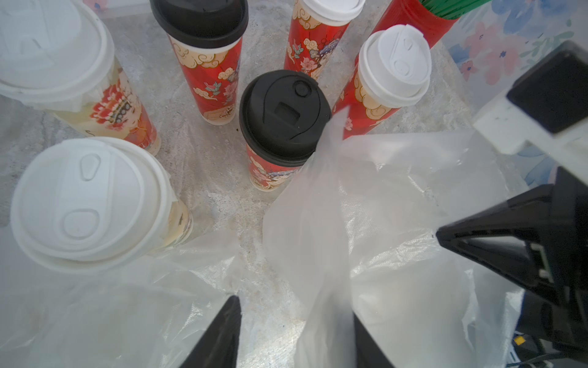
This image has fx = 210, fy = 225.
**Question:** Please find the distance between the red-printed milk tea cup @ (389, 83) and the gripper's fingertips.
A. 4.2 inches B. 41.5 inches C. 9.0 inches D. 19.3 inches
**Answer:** C

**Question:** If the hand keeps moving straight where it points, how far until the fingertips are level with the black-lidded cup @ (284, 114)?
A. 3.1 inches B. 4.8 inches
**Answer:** B

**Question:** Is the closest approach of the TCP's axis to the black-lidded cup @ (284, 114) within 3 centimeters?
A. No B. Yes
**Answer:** A

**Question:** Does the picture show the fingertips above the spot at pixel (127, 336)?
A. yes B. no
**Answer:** A

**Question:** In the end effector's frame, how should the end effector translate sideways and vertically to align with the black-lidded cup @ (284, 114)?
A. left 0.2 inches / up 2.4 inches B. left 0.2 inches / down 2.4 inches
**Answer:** A

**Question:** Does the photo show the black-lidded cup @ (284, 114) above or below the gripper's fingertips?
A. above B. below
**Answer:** A

